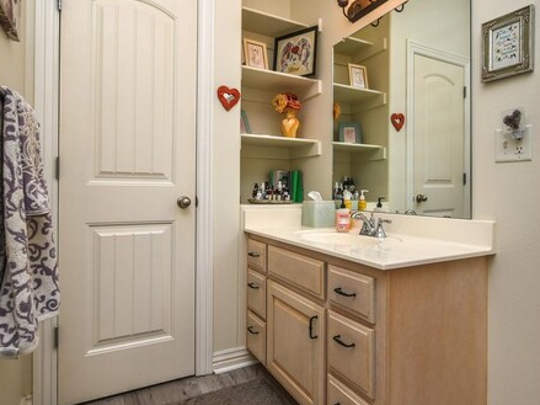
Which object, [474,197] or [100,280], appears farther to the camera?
[100,280]

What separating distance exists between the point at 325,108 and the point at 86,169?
1.46m

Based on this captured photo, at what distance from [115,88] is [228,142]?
2.08 ft

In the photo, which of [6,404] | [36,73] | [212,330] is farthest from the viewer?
[212,330]

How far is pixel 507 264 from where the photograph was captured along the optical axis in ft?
3.93

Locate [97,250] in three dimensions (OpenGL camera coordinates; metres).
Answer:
(-0.85, -0.24, -1.72)

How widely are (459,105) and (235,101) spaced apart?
3.88 feet

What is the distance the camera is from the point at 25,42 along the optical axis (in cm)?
154

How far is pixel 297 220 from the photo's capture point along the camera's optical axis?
210 cm

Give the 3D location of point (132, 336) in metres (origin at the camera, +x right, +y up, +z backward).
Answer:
(-0.71, -0.70, -1.80)

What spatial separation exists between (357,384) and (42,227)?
3.86 feet

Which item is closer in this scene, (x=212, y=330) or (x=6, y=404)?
(x=6, y=404)

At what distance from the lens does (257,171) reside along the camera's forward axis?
2408 millimetres

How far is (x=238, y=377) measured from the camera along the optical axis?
1.90 m

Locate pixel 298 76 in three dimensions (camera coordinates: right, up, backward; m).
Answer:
(0.20, 0.84, -2.23)

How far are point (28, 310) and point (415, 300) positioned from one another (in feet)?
3.71

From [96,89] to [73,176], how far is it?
0.44 m

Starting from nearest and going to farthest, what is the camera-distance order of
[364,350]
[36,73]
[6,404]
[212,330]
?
[364,350] < [6,404] < [36,73] < [212,330]

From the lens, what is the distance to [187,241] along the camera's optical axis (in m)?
1.89

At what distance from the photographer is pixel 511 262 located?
1187mm

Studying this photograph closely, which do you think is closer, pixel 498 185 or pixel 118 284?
pixel 498 185

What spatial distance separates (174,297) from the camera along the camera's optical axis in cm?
188

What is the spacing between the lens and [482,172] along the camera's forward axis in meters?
1.28
